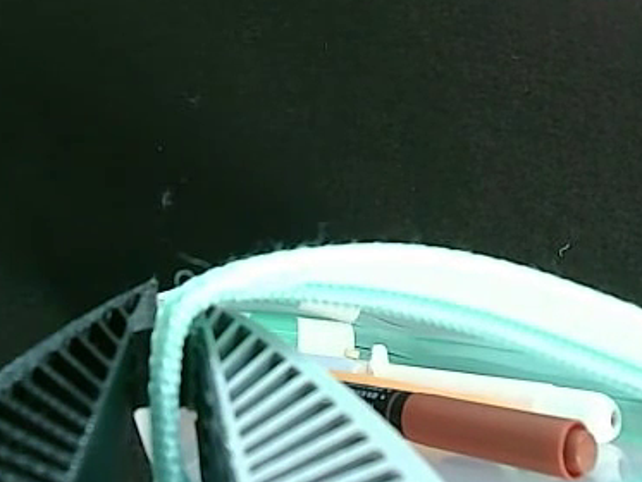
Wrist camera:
Q1. From the spot at (487, 143), how far is the spot at (606, 186) in millimeters?
A1. 56

Q2. How far from the camera would you say the spot at (128, 126) is in millimeters?
A2. 280

Q3. From where the camera sits, does the spot at (606, 186) lie nearer than the spot at (33, 31)?
A3. no

Q4. Tell me if the spot at (176, 241) is nearer to the camera than 100 millimeters.
A4. no

Q5. Estimate the camera's range to the spot at (136, 174). Use millimeters.
A5. 279

Q6. Could you work out the distance between the spot at (455, 152) and the spot at (176, 241) in millimeters?
A6. 121

Q7. For this image, determine the depth of the spot at (455, 152). Use millimeters.
A7. 326

Q8. Taking 150 millimeters as the threshold, is the spot at (487, 143) beyond it from the camera?
A8. yes

